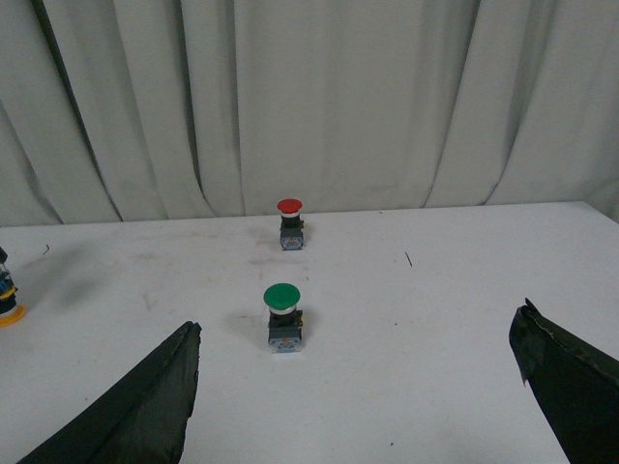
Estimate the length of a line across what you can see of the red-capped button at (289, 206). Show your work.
Actual size ≈ 3.6 cm
Edges: (278, 206), (302, 206)
Size in pixels = 302 − 278 = 24 px
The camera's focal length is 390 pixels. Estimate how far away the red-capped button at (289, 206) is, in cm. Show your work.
Distance from the camera = focal length × actual size ÷ size in pixels = 390 × 3.6 ÷ 24 = 58.5 cm
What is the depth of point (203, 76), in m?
0.56
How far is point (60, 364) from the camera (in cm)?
42.6
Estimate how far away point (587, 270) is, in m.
0.54
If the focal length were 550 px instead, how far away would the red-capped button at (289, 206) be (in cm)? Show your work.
Distance from the camera = focal length × actual size ÷ size in pixels = 550 × 3.6 ÷ 24 = 82.5 cm
